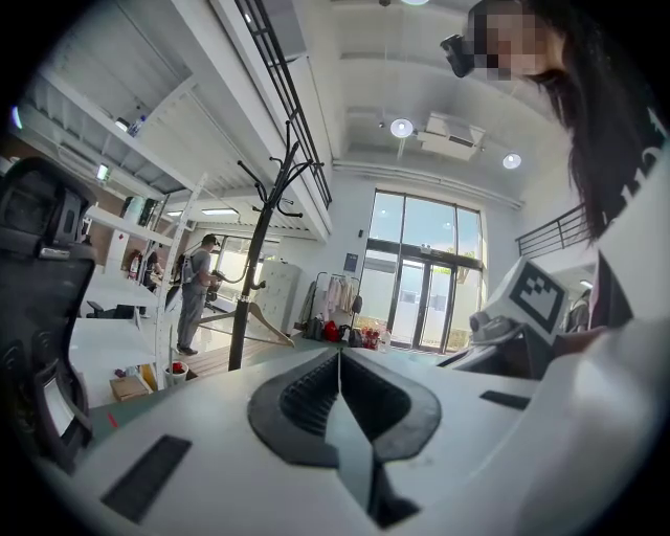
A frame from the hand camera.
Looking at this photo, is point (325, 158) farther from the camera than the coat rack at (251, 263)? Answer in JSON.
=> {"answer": true}
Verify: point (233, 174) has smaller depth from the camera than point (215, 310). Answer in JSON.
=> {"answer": true}
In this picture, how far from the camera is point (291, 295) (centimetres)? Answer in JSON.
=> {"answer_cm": 368}
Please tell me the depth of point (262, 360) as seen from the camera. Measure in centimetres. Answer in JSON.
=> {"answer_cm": 194}
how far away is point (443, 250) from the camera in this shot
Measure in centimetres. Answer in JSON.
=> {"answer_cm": 393}
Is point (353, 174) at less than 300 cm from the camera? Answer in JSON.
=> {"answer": false}
